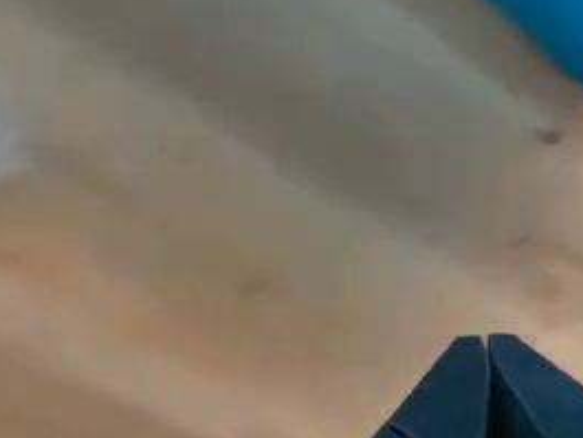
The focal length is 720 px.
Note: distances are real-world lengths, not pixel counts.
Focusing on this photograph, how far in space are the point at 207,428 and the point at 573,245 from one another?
9.6cm

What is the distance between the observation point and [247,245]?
6.11 inches

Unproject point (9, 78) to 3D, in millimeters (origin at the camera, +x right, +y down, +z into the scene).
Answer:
(-52, -26, 147)

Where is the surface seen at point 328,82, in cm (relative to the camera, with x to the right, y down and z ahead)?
(0.9, -3.0, 15.7)

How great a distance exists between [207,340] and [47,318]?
0.031 meters

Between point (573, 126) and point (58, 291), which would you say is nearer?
point (58, 291)

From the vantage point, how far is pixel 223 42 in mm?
153

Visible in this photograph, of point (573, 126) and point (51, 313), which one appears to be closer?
point (51, 313)

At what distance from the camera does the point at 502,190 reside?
0.165m

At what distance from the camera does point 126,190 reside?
0.150m

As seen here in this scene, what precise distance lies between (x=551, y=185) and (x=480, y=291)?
0.103 ft

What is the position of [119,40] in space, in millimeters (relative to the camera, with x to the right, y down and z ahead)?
(-33, -35, 150)

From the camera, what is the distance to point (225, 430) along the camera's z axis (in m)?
0.156

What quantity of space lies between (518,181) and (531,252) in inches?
0.69

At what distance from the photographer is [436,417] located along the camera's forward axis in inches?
2.90

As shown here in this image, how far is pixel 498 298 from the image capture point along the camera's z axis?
0.166m

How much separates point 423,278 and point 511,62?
0.055 meters

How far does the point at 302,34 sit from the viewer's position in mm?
156

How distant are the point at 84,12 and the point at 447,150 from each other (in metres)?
0.080

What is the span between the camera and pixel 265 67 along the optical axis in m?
0.154
